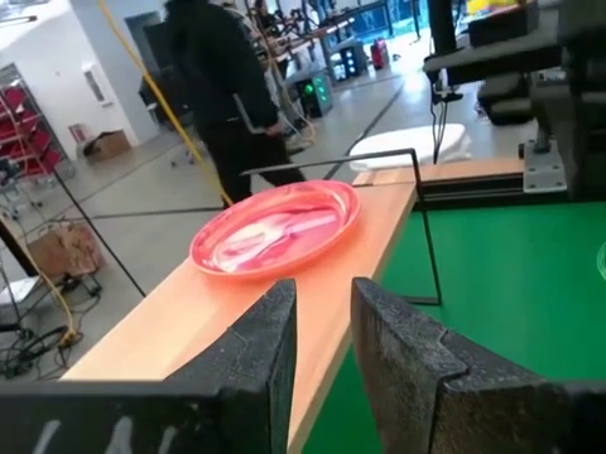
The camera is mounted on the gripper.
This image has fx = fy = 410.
Input: Out of the pink plate @ x=278, y=230 and the spot at x=78, y=233, which one is the farther away?
Output: the spot at x=78, y=233
Input: Out of the spot at x=11, y=57 and the spot at x=279, y=242, which one is the farther away?
Output: the spot at x=11, y=57
Input: Out of the spot at x=379, y=324 and the spot at x=118, y=184, which one is the farther away?
Output: the spot at x=118, y=184
Input: Out of the spot at x=104, y=155 and the spot at x=112, y=309, which one is the farther away?
Output: the spot at x=104, y=155
Input: how far apart the pink plate @ x=278, y=230 and the spot at x=11, y=57
Roughly is fine. Spell it out.
Output: twenty-two feet
Input: what's the real distance the spot at x=279, y=242 to the spot at x=104, y=155
Roughly is fine. Spell it out.
Output: twenty-one feet
